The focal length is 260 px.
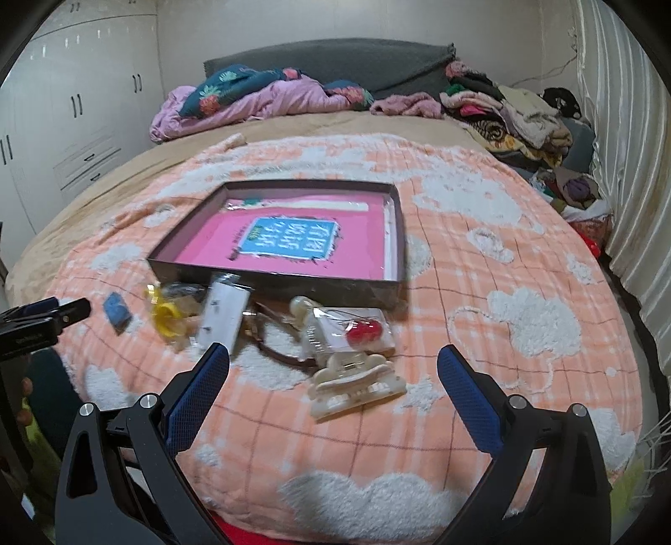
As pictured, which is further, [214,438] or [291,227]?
[291,227]

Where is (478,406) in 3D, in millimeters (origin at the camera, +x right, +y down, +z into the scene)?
(50, 45, 70)

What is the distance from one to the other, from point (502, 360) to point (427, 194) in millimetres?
335

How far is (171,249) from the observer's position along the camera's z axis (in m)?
0.307

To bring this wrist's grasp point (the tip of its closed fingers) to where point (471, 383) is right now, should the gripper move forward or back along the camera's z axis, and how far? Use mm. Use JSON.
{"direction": "back", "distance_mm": 50}

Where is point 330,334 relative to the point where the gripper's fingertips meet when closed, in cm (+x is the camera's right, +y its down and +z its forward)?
(-0.3, 0.7, 5.9)

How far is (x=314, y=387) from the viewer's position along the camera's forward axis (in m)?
0.188

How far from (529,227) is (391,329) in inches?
13.45

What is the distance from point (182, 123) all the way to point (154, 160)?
574mm

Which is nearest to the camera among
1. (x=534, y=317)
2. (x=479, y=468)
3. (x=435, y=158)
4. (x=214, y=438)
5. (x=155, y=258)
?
(x=479, y=468)

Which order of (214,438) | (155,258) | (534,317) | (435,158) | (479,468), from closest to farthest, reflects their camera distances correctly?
(479,468), (214,438), (534,317), (155,258), (435,158)

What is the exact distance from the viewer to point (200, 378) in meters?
0.081

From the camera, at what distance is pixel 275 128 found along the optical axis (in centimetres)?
102.7

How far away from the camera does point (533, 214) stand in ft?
1.252

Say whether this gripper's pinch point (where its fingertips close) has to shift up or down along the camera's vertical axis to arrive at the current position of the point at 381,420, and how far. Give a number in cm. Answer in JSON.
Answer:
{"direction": "down", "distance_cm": 7.4}

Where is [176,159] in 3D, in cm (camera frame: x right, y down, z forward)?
(-63.3, -46.8, 82.4)

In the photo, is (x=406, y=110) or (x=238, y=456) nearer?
(x=238, y=456)

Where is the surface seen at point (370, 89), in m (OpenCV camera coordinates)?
(0.287, -1.437, 1.594)

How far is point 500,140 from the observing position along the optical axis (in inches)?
46.25

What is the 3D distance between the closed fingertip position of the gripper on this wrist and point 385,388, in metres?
0.081

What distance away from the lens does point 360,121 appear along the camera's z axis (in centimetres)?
105.9

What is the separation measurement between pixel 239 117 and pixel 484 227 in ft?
5.059

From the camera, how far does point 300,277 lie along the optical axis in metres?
0.231

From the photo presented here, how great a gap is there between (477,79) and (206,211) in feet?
6.654

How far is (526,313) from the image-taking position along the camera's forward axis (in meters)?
0.230

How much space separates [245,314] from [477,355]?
0.217 meters

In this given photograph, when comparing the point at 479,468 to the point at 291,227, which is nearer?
the point at 479,468
